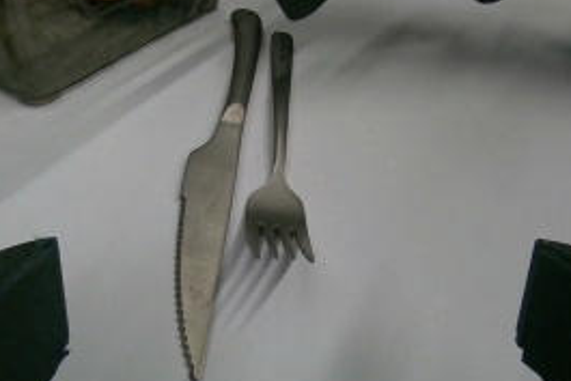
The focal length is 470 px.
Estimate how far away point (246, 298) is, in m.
0.157
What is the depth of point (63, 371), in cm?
13.2
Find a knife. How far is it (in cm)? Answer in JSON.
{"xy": [207, 190], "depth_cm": 18.4}
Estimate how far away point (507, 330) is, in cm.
16.2
